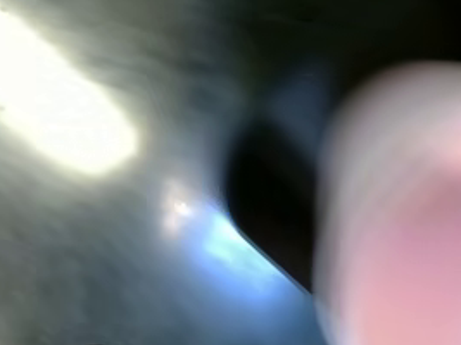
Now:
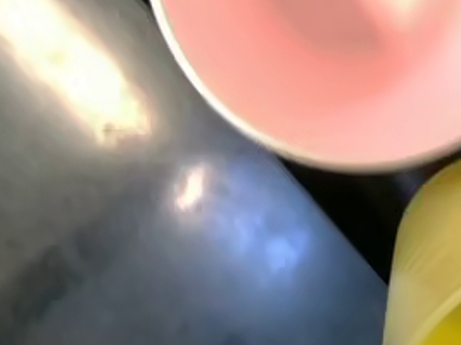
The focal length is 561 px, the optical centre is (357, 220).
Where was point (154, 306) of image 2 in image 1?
out of view
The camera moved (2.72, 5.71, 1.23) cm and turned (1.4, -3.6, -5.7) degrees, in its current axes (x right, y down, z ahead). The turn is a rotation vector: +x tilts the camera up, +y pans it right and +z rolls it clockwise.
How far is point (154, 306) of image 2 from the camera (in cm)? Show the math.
Same point in image 1: out of view, so can't triangulate
Depth by eye ≈ 23.3 cm
